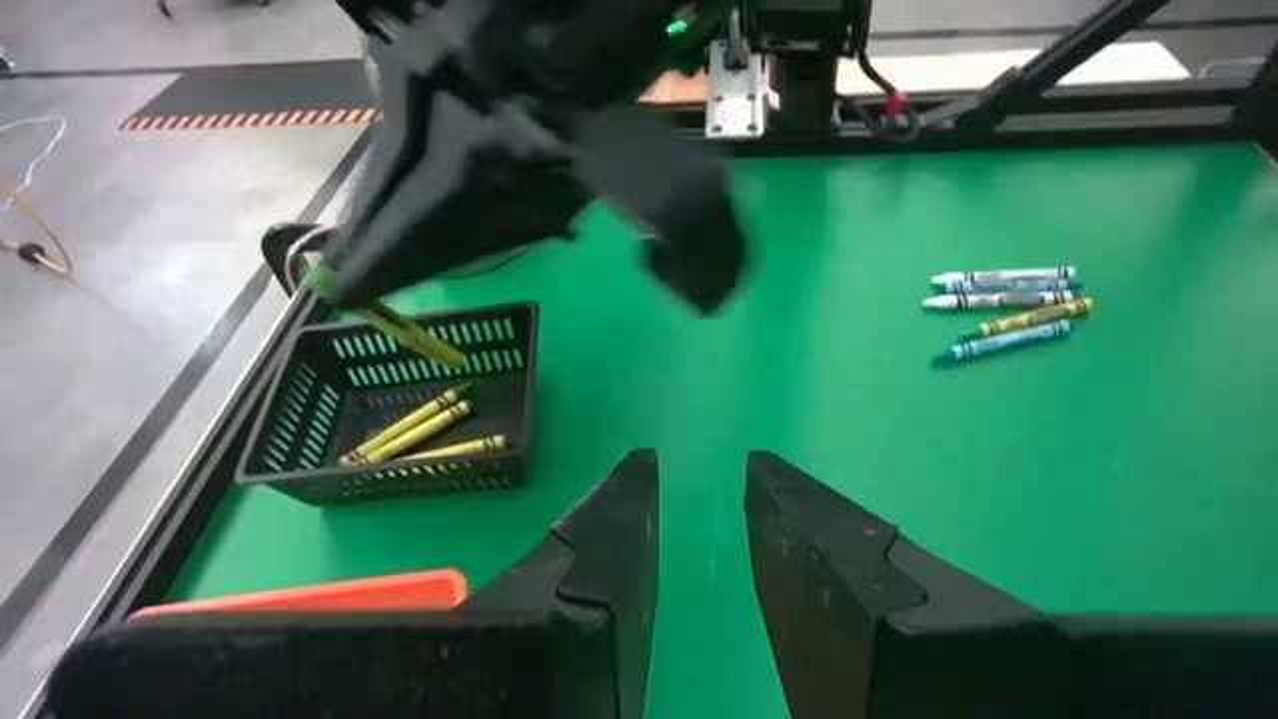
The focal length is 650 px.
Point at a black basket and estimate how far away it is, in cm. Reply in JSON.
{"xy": [352, 382], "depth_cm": 42.4}
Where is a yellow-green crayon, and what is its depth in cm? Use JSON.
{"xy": [1081, 306], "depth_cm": 41.0}
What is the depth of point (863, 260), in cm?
46.7
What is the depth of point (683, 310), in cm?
45.3
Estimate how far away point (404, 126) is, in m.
0.20
